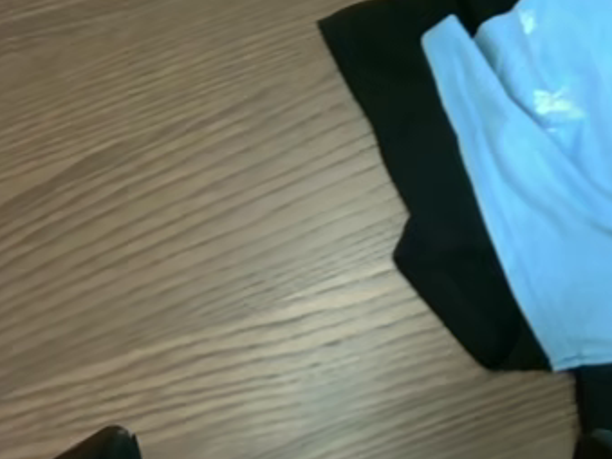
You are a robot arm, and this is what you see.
Input: Can you tell how far pixel column 546, row 376 is from the camera, in metres? No need to be exact.
Output: 0.29
Input: Can you tell how far pixel column 497, row 232 is from the camera, in metres? No need to be exact.
Output: 0.29
Input: Give the depth of pixel column 327, row 118 relative to the camera. In metres, please. No need to be exact.
Output: 0.33
Input: Length of the straight line joining pixel column 546, row 376 and pixel column 322, row 255, in metres? No need to be exact.
Output: 0.13
Input: Give the 3D distance separating pixel column 327, row 241 and pixel column 497, row 232. In metres, please. No need to be exact.
Output: 0.09
Input: How far away from the viewer does pixel column 401, row 353 sit, in metres? No need to be exact.
Output: 0.31
Input: distance camera pixel column 322, row 255
In metres, please. No need to be exact.
Output: 0.32
